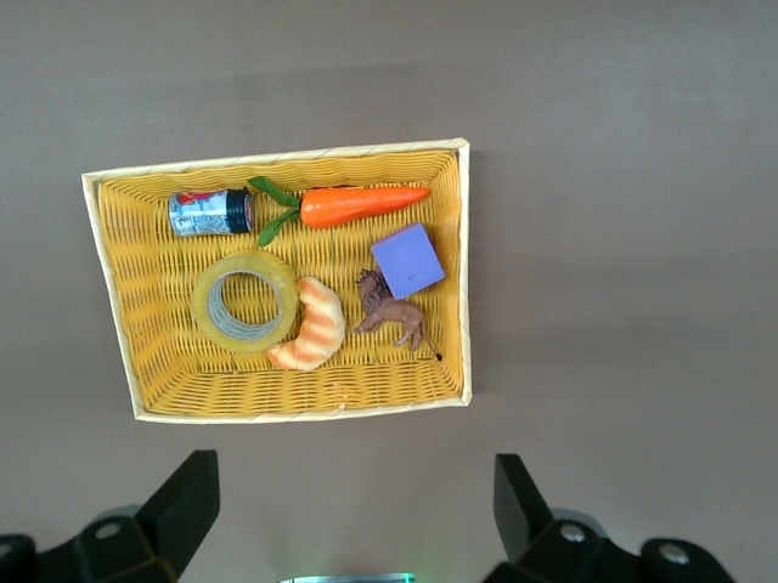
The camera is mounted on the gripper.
Query: Before I do anything, I need to know how wide the yellowish tape roll is.
Result: 11.5 cm
Query: Estimate the true distance between the yellowish tape roll at pixel (234, 334) and the yellow basket at pixel (185, 379).
Result: 10.9 cm
Query: Give your best guess for how wide the yellow basket is.
Result: 38.4 cm
Query: please estimate depth for the yellowish tape roll
Result: 53.3 cm
